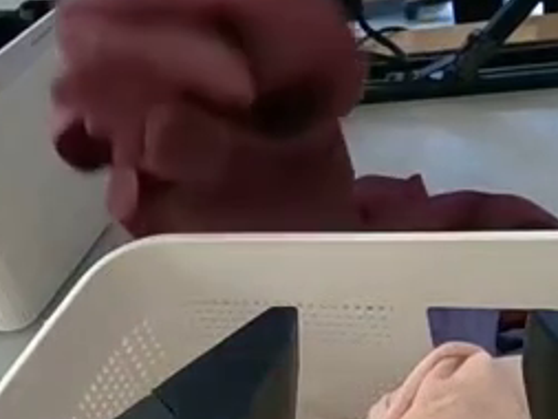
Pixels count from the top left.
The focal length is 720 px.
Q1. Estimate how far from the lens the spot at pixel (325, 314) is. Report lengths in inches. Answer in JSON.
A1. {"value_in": 9.4}

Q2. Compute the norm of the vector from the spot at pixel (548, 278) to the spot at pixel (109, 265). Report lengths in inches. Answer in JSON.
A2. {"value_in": 5.6}

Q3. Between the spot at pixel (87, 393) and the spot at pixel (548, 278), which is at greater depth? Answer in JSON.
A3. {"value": "spot at pixel (87, 393)"}

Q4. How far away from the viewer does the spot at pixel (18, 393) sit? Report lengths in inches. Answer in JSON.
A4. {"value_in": 8.3}

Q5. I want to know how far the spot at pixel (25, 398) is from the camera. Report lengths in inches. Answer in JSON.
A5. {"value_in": 8.4}

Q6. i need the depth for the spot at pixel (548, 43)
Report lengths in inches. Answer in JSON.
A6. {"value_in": 28.1}

